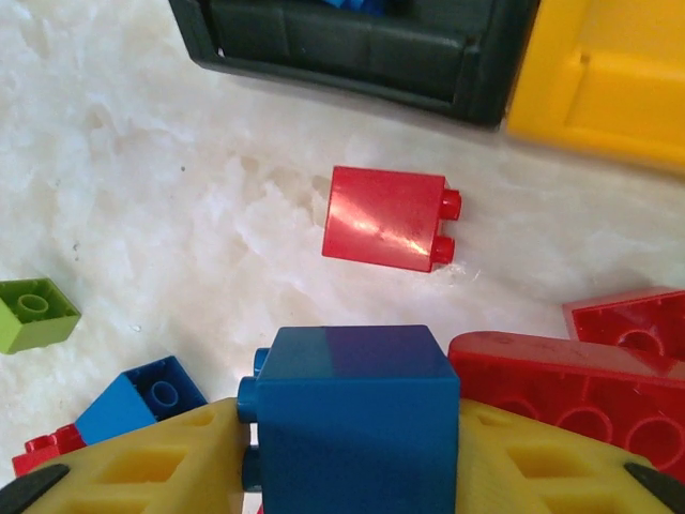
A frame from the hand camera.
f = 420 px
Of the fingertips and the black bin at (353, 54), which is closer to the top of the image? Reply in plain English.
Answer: The black bin at (353, 54) is closer to the top edge than the fingertips.
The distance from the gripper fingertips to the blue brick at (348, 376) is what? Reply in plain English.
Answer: That's about 2.1 cm.
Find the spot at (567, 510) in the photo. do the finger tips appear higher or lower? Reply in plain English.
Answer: The finger tips are higher in the photo.
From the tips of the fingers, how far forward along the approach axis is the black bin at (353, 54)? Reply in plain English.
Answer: Looks like 8.3 cm.
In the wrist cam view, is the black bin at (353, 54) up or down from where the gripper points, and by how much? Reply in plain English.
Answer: Target offset 7.4 cm up.
